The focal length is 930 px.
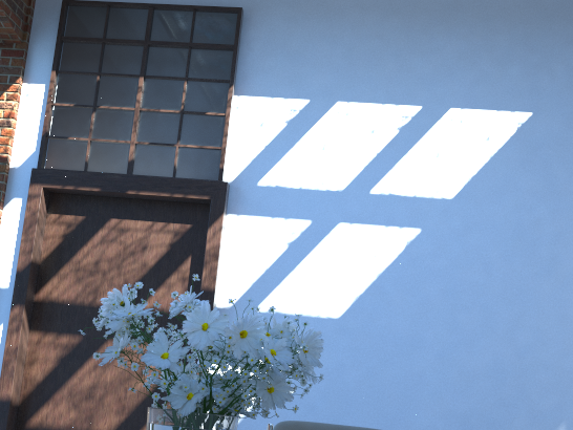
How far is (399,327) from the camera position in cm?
607

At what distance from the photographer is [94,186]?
6428 mm

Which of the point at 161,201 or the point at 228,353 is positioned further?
the point at 161,201

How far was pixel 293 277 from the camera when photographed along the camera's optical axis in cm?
622

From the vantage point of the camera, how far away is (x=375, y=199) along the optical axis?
6276 millimetres

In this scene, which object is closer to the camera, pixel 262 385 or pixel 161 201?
pixel 262 385

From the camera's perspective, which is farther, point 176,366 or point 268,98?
point 268,98

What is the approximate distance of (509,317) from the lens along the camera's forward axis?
6.01 meters

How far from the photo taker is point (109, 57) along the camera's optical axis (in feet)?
21.9

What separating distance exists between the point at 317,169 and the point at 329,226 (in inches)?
15.9

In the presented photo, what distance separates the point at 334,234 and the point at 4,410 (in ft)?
8.21

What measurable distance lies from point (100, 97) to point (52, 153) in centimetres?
52

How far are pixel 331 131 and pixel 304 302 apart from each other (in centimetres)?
119

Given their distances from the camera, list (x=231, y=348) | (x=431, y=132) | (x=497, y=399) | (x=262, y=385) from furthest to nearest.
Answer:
(x=431, y=132), (x=497, y=399), (x=262, y=385), (x=231, y=348)

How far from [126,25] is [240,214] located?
1.63 meters

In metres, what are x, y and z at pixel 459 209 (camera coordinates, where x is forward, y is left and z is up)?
(6.20, -1.15, 0.04)

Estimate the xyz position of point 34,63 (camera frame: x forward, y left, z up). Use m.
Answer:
(6.78, 1.83, 1.10)

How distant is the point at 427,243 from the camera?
20.3ft

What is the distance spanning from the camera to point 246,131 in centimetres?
648

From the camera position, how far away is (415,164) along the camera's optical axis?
248 inches

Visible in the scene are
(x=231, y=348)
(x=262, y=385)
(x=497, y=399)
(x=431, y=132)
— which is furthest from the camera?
(x=431, y=132)

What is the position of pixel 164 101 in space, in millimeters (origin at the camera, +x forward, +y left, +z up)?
(6548, 858, 798)

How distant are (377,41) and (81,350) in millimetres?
2959
